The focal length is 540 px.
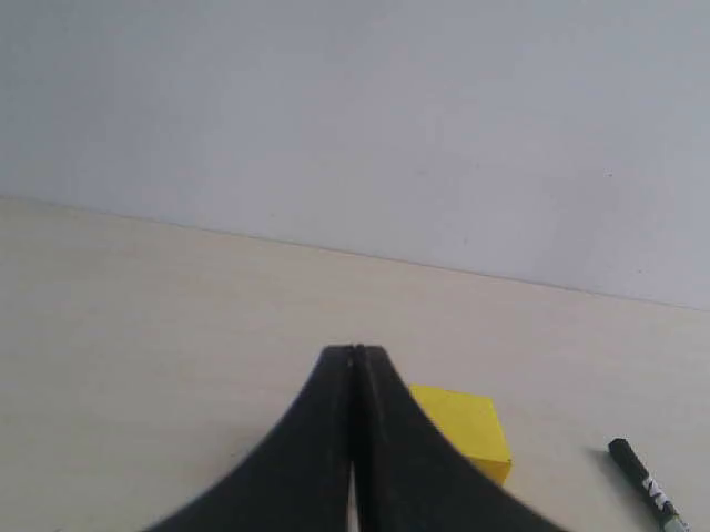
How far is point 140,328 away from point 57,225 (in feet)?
0.74

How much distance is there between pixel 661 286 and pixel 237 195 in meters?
0.59

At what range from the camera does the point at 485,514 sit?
0.06 metres

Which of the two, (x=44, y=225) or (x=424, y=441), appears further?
(x=44, y=225)

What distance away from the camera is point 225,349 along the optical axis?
1.570ft

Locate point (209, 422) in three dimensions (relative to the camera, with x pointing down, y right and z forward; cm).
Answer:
(13.1, -10.4, 39.7)

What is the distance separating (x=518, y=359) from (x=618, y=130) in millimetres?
314

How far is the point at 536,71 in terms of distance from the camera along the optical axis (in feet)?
2.06

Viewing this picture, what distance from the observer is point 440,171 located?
2.215ft

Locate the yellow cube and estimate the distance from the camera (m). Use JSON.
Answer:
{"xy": [465, 429], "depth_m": 0.356}

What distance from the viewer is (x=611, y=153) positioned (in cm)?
67.8

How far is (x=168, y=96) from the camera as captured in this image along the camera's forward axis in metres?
0.62

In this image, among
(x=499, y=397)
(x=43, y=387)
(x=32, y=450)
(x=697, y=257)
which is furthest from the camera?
(x=697, y=257)

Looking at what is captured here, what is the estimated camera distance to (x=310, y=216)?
2.271 feet

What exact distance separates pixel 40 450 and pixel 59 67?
16.60 inches

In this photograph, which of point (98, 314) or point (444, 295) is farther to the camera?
point (444, 295)

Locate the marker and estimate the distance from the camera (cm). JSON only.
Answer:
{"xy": [647, 486], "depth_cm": 41.1}

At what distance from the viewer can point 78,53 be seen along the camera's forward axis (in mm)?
590

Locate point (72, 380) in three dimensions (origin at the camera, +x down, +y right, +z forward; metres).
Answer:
(0.103, -0.207, 0.408)
